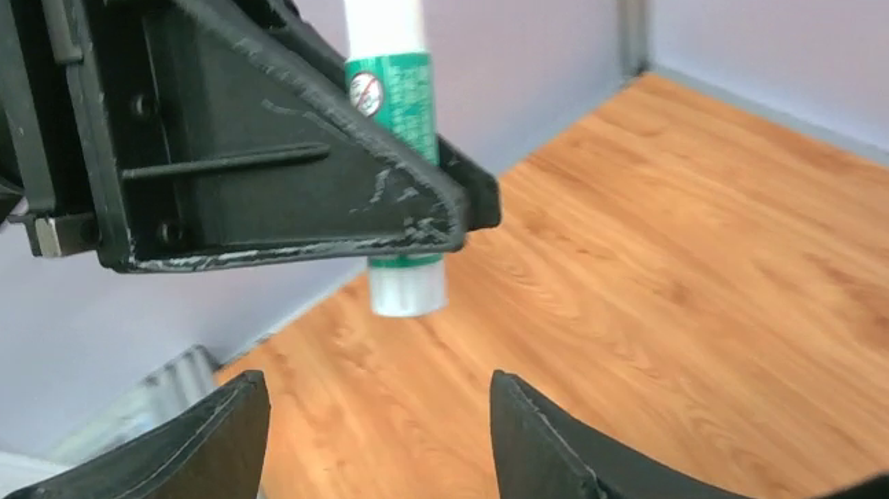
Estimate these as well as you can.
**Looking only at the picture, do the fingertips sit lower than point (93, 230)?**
yes

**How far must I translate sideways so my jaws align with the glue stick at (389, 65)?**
right: 0.8 centimetres

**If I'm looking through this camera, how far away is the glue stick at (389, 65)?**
13.3 centimetres

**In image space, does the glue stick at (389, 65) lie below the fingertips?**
no

